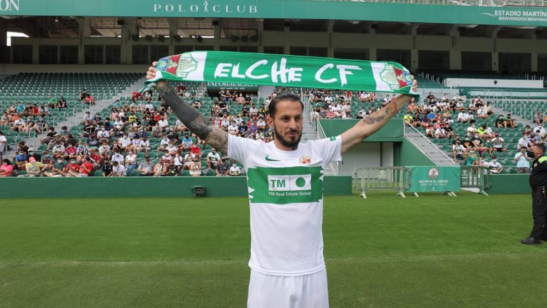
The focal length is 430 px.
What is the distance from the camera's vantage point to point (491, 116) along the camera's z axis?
82.0 feet

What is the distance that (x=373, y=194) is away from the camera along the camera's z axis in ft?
50.5

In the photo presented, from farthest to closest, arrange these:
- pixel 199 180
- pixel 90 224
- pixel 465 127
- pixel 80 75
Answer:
pixel 80 75 > pixel 465 127 > pixel 199 180 > pixel 90 224

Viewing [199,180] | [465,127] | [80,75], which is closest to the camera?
[199,180]

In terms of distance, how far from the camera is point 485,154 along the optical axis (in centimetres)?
1939

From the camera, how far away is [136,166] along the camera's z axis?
651 inches

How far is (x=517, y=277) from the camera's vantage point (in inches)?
228

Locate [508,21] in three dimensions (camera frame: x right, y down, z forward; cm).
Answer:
(1740, -984, 3167)

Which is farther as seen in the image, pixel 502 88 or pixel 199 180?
pixel 502 88

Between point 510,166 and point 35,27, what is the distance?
38.5 meters

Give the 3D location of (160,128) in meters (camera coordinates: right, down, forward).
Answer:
(-5.40, -1.20, 20.45)

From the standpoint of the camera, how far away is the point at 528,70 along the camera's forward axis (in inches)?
1550

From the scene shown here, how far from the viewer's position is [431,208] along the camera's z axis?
11938mm

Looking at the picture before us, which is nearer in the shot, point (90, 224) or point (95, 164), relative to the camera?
point (90, 224)

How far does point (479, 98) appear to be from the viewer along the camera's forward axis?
2762 cm

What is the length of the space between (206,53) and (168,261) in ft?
12.9

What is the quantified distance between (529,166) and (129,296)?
17.9m

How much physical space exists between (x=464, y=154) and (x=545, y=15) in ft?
65.2

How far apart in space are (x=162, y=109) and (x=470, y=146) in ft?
51.3

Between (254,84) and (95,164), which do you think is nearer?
(254,84)

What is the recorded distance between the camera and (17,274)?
5.90 metres

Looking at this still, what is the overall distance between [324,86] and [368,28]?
3613cm

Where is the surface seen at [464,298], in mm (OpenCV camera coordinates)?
(2251, 1701, 5027)
